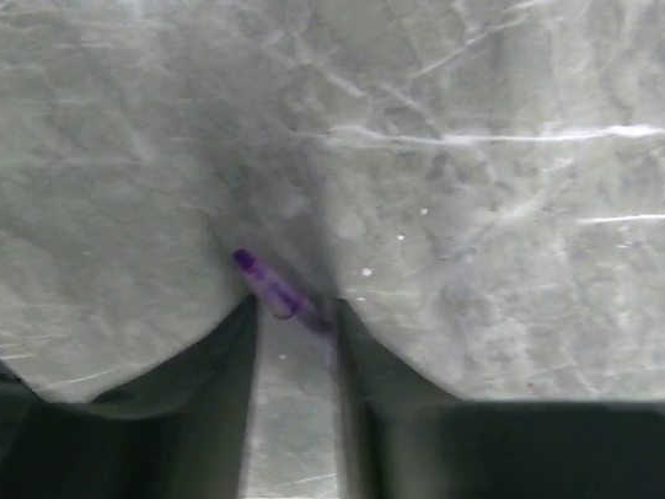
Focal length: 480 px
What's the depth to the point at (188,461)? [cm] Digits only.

6.8

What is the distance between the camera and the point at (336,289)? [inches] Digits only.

6.0

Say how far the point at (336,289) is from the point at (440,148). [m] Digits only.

0.054

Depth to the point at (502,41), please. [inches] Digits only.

4.5

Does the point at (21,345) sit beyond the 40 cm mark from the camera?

no

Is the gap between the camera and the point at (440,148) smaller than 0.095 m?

no

